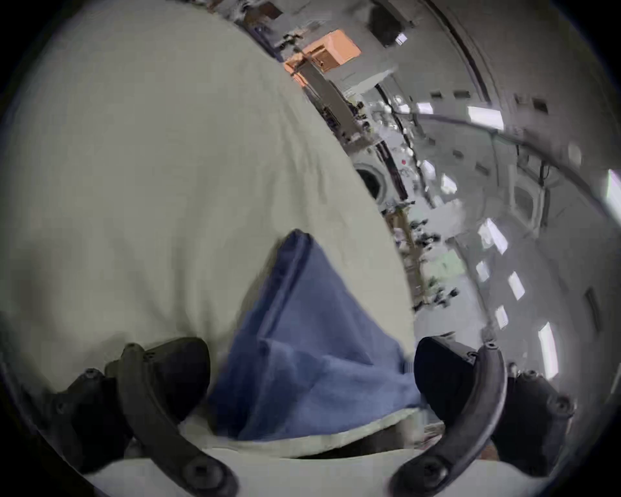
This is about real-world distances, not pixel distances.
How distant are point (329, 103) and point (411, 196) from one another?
7.205m

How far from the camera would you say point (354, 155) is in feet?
4.323

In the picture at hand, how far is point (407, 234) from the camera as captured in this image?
5.497 ft

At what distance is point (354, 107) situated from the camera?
2.087 m

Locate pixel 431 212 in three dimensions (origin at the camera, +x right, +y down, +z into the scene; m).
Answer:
(4.687, -1.438, 6.086)

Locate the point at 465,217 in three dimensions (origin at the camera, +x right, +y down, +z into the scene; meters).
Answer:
(5.897, -1.200, 5.328)

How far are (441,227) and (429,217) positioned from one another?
23.30 inches

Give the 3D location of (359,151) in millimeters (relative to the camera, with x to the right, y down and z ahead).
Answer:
(379, -768, 1285)

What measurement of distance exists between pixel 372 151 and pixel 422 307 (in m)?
4.281

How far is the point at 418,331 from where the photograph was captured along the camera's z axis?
391.2 cm

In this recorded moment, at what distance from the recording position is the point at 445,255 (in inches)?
189.33

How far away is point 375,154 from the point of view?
1276 millimetres

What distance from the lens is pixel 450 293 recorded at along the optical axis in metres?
3.386

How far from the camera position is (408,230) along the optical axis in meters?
1.636

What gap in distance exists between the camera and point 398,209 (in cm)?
156.6
